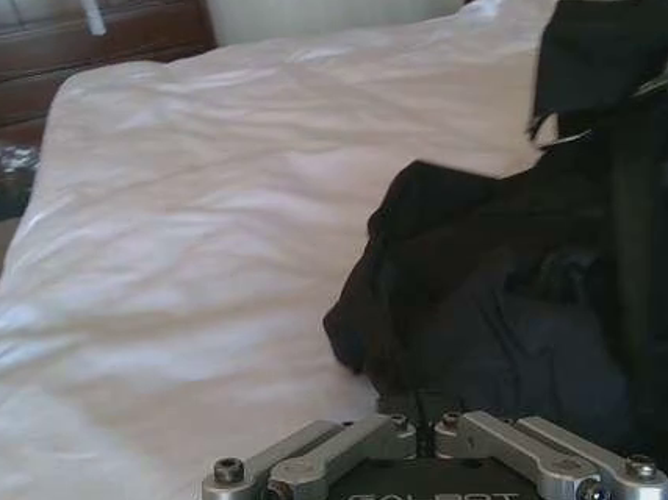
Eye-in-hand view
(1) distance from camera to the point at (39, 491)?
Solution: Roughly 318 millimeters.
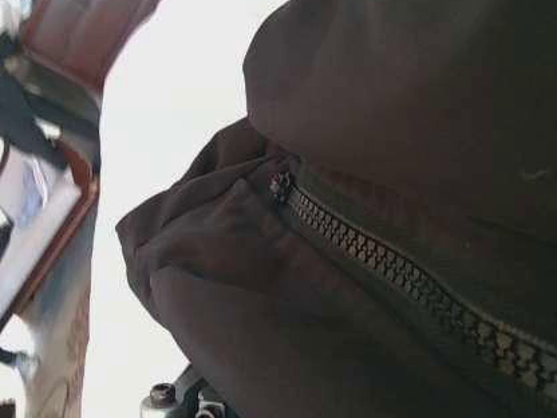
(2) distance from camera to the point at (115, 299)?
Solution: Roughly 663 millimeters.
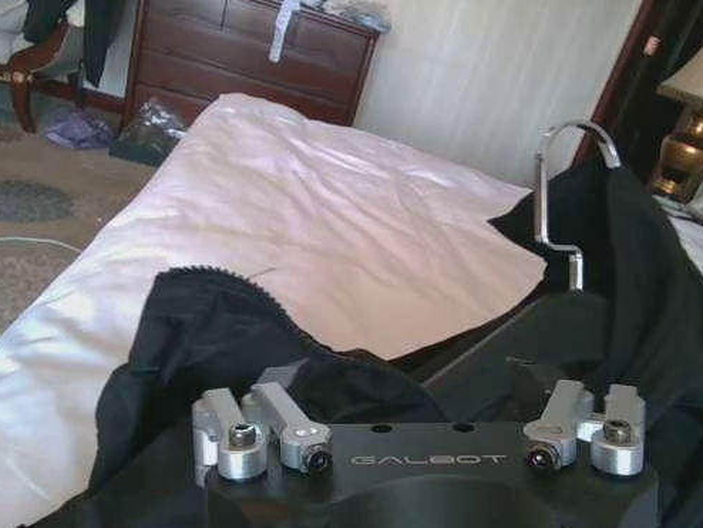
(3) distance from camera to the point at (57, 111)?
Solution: Roughly 2973 millimeters.
